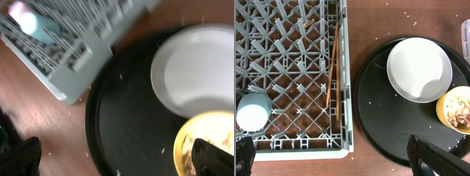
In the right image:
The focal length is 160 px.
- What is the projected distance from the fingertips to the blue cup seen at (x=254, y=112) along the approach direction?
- about 18.8 cm
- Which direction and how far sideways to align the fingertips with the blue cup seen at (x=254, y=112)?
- left: 15.7 cm
